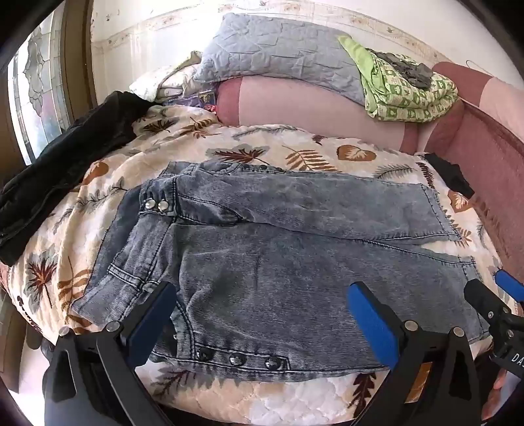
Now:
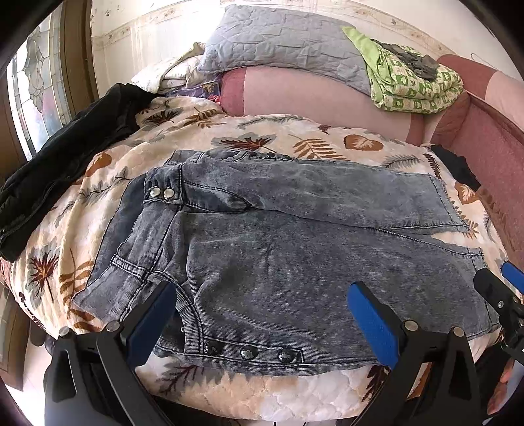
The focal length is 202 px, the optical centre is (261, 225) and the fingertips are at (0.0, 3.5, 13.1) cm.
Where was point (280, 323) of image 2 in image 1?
[268, 332]
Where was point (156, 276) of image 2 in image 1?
[151, 286]
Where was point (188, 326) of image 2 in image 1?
[180, 334]
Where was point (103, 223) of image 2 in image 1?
[100, 232]
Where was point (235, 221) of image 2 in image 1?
[227, 233]
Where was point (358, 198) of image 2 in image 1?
[347, 210]
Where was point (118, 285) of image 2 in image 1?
[115, 293]
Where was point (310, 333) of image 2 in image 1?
[296, 342]
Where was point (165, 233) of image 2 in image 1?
[159, 244]
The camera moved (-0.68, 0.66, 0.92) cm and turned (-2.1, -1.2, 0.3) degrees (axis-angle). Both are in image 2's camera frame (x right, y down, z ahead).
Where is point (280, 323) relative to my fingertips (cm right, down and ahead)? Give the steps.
In image 1: (268, 332)
Lens distortion: too large to triangulate
Depth by eye ≈ 16.1 cm
Right of the camera ≈ 1.7 cm
Down from the camera ≈ 8.6 cm
From the fingertips = (right, down, depth) − fingertips = (1.7, 8.6, 16.1) − (0.0, 3.5, 13.1) = (1.7, 5.1, 3.0) cm
Between the fingers? no
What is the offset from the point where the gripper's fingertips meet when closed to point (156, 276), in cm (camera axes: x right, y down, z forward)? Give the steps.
In image 1: (151, 286)
Lens distortion: too large to triangulate
Depth by eye ≈ 17.4 cm
Right of the camera ≈ -10.2 cm
Down from the camera ≈ 5.0 cm
From the fingertips = (right, down, depth) − fingertips = (-10.2, 5.0, 17.4) − (0.0, 3.5, 13.1) = (-10.2, 1.5, 4.3) cm
Between the fingers? no
